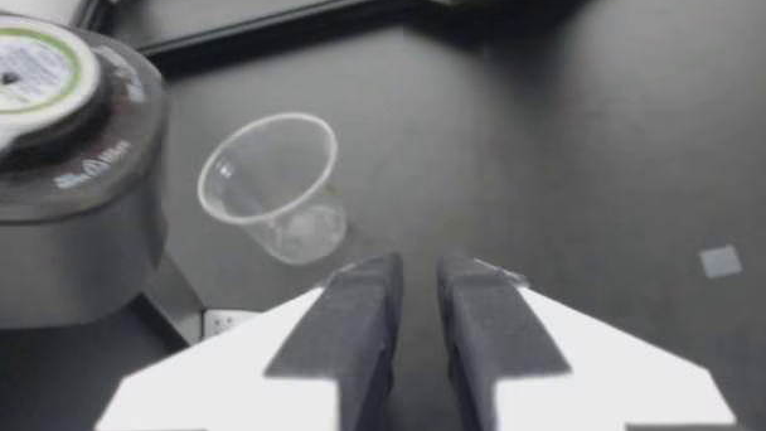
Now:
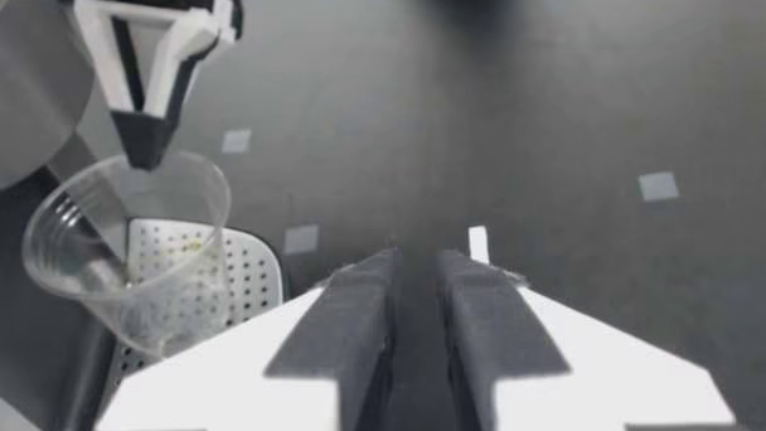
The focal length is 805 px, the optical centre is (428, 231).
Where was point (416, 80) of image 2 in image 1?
[473, 156]
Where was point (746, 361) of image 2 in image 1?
out of view
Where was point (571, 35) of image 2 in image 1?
[624, 106]
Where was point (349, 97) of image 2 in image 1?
[408, 176]
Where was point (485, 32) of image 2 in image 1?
[539, 105]
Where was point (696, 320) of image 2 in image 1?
[764, 402]
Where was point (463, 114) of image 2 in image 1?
[520, 190]
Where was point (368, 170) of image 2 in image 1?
[430, 250]
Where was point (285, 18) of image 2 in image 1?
[344, 97]
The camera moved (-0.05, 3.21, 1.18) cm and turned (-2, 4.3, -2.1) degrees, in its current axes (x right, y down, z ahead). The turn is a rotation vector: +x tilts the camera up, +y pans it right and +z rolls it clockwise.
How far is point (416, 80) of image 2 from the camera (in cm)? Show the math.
In image 1: (473, 156)
Lens distortion: small
With the camera's turn undone = (473, 156) rotated by (2, -4.3, 2.1) degrees = (416, 128)
Disparity in y = 128 - 80 = 48 px
Pixels from centre = 128 - 231 = -103 px
Depth = (focal length · move down - pixels from centre · move ahead) / disparity = (805 · 3.21 - (-103) · 1.18) / 48 = (2584.05 - (-121.54)) / 48 = 2705.59 / 48 = 56.4 cm
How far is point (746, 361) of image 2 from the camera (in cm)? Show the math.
In image 1: out of view, so can't triangulate
Depth by eye ≈ 38.9 cm
